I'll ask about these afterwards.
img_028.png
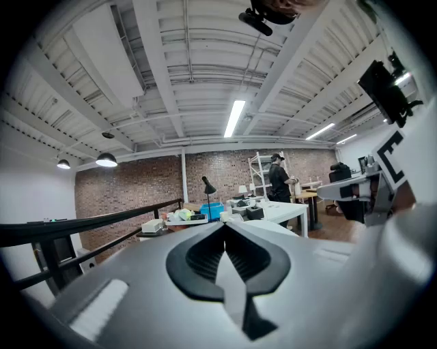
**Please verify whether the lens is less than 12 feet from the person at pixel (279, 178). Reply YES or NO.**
YES

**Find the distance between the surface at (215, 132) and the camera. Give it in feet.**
10.9

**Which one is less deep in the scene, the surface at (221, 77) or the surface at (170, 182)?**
surface at (221, 77)

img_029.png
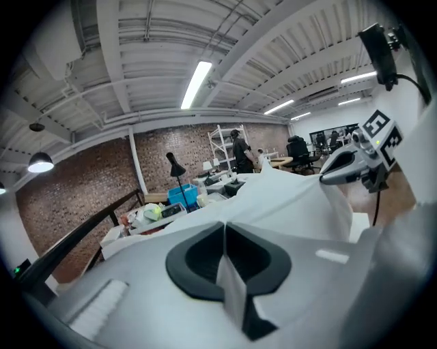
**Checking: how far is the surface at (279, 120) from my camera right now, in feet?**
17.6

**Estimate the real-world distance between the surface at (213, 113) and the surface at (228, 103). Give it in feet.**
2.8

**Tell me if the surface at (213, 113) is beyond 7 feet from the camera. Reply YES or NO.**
YES

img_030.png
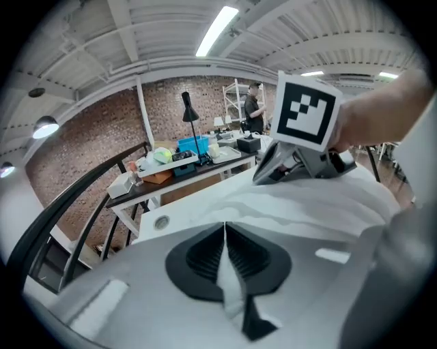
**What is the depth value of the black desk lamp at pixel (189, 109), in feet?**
2.0

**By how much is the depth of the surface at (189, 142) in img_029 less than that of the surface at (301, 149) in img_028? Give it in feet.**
3.7

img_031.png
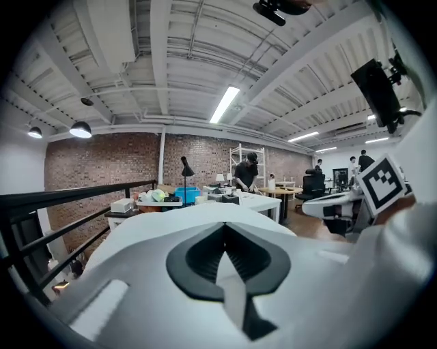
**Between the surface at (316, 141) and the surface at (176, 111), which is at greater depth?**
surface at (316, 141)

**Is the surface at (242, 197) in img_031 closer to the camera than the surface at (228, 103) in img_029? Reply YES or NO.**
YES

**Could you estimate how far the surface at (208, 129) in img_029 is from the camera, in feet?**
10.5

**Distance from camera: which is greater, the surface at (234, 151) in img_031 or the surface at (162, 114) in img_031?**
surface at (234, 151) in img_031

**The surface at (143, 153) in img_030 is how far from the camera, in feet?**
7.3

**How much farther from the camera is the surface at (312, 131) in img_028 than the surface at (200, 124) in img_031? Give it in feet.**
2.0

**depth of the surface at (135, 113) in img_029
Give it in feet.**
5.5

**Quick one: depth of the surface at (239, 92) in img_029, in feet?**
8.9

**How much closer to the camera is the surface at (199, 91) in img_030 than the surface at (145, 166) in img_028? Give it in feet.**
2.2

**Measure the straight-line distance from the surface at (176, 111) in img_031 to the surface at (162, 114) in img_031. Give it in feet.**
1.6

